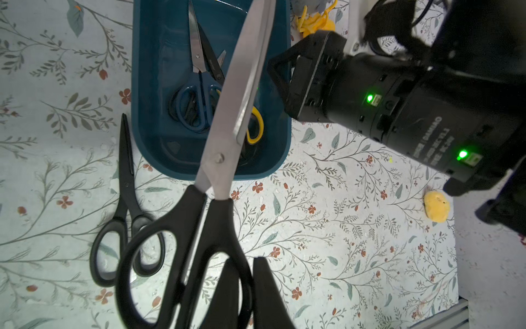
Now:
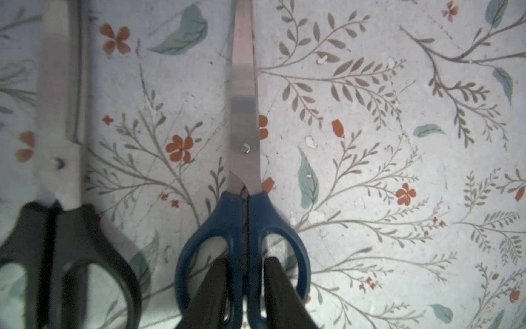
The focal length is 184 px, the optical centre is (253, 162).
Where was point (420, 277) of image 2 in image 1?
[321, 243]
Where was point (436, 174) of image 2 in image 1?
[322, 201]
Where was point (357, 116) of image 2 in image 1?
[292, 181]
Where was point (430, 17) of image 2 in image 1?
[313, 147]
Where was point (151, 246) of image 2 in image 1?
hidden
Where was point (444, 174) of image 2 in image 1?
[325, 201]
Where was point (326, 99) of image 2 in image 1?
[281, 176]
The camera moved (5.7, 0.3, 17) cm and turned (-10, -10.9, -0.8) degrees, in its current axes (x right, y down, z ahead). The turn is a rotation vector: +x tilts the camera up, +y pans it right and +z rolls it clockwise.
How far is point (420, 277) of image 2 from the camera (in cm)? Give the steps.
In image 1: (321, 243)
Lens distortion: small, but non-square pixels can throw off triangulation
Depth by eye ≈ 12.1 cm
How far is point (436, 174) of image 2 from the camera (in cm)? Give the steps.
In image 1: (322, 201)
Lens distortion: small
Corrected for the turn = (322, 201) rotated by (10, 10.9, 0.8) degrees = (363, 172)
Parallax in x = 363 − 436 = -73 px
Pixels from centre = 363 − 253 = 110 px
Depth = (focal length × move right − pixels from centre × move ahead) ÷ parallax = (184 × 5.7 − 110 × 17) ÷ (-73) = (1048.8 − 1870) ÷ (-73) = -821.2 ÷ (-73) = 11.2 cm
